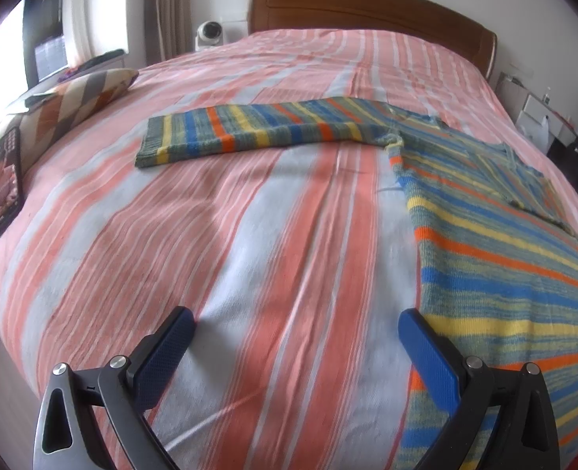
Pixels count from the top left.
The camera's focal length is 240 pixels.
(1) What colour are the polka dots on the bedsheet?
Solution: The bedsheet has stripes in pink, orange-red and white, not polka dots.
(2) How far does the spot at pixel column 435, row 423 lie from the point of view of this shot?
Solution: 0.068 m
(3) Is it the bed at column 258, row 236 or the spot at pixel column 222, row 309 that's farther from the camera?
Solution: The bed at column 258, row 236
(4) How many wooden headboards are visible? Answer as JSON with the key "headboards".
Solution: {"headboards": 1}
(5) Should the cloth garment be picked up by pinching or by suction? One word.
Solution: Pinching
